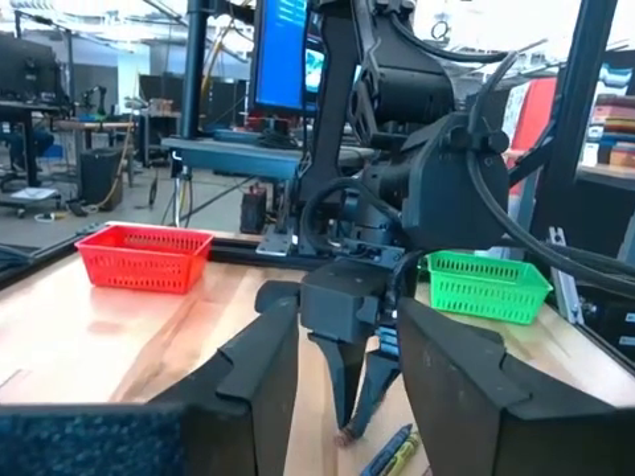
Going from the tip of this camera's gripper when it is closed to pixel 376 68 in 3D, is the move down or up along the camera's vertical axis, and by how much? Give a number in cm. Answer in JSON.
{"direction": "up", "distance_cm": 13.9}

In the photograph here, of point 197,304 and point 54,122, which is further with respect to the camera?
point 54,122

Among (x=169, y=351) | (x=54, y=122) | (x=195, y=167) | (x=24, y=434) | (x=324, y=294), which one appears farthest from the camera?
(x=54, y=122)

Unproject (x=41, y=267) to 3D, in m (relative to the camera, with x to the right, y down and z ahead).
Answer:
(-0.374, 0.040, 0.569)

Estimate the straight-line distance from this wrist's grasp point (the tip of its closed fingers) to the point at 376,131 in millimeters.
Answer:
202

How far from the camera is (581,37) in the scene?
57.9 cm

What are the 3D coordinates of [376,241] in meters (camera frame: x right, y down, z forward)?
(0.042, 0.002, 0.307)

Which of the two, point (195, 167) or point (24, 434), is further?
point (195, 167)

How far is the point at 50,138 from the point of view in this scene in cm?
401.0

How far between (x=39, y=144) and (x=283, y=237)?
419.6 centimetres

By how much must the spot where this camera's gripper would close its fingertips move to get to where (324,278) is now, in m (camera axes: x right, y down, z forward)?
(-0.004, 0.006, 0.170)

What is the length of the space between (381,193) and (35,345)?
35.4 centimetres

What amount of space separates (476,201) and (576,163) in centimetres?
49.5

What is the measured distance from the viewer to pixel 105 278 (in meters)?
0.533

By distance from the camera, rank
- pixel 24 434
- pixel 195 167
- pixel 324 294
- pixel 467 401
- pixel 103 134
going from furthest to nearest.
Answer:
pixel 103 134 > pixel 195 167 > pixel 324 294 > pixel 467 401 > pixel 24 434

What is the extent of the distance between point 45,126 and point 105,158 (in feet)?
2.429

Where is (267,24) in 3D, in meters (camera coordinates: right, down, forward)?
(-0.108, -0.464, 0.929)

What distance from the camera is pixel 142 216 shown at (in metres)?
3.659

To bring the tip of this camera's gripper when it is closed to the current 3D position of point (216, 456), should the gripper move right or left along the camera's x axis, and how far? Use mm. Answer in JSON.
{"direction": "left", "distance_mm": 18}

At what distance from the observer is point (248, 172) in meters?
1.111

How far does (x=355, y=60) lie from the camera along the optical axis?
53.5 cm

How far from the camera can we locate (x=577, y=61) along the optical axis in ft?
1.924

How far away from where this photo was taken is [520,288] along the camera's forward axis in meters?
0.537

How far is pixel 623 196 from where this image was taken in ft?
7.207

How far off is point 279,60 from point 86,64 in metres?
4.605

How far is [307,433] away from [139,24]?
17.596 ft

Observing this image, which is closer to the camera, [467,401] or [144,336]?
[467,401]
